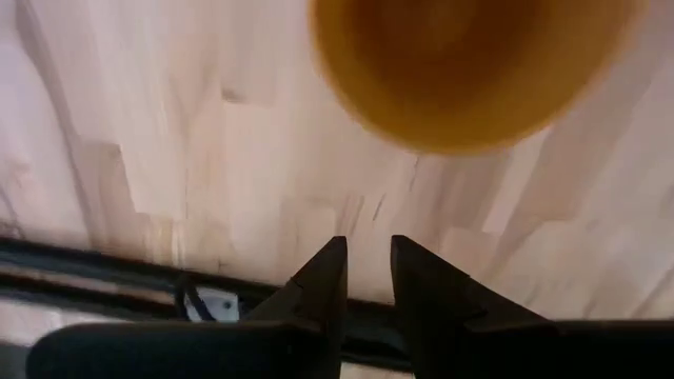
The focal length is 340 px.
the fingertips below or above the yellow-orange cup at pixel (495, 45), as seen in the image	below
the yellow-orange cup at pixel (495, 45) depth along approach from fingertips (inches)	4.4
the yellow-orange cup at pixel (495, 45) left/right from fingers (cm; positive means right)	7.7
